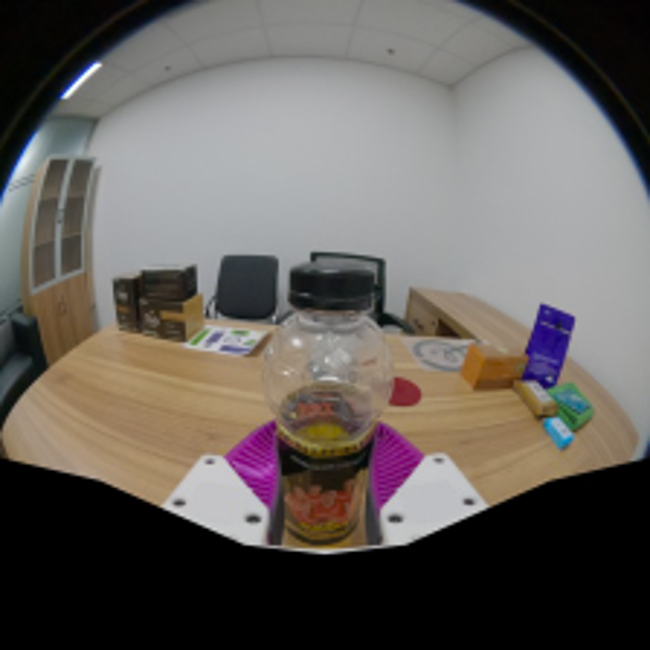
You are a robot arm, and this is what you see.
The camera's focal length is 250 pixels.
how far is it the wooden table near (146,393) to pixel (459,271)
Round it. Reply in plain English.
1.87 m
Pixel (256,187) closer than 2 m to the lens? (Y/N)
Y
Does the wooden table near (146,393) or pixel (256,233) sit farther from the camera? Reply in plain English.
Pixel (256,233) is more distant.
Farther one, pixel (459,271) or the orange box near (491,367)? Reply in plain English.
Probably pixel (459,271).
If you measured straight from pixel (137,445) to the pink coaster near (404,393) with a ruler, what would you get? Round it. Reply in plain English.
Looks like 0.44 m.
